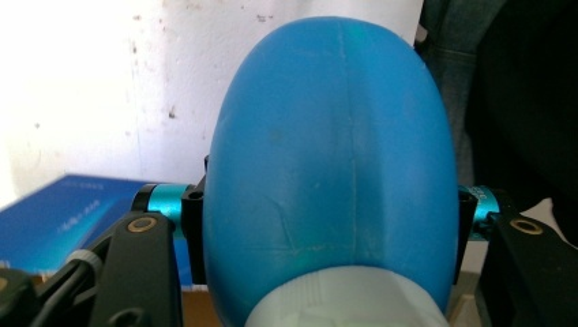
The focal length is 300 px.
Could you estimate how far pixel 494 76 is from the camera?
0.35m

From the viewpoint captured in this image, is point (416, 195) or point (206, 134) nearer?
point (416, 195)

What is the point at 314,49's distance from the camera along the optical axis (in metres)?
0.07

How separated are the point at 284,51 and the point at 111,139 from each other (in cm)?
33.9

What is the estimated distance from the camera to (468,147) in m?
0.42

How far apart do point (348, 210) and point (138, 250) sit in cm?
4.8

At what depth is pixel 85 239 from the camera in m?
0.25

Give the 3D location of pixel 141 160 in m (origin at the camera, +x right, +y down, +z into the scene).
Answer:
(-0.178, -0.004, 0.354)

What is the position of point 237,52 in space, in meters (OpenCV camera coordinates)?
(-0.055, -0.118, 0.314)

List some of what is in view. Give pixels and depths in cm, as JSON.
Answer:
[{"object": "carton", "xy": [62, 218], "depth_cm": 27.2}, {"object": "blue bottle", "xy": [334, 164], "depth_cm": 6.6}]

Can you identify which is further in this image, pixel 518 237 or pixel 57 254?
pixel 57 254

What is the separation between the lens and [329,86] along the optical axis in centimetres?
7.0

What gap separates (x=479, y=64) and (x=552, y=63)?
7.4cm

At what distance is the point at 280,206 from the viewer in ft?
0.22

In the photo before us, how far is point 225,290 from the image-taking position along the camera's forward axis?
0.07 meters

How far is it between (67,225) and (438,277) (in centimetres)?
30.6

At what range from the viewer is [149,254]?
2.58 inches
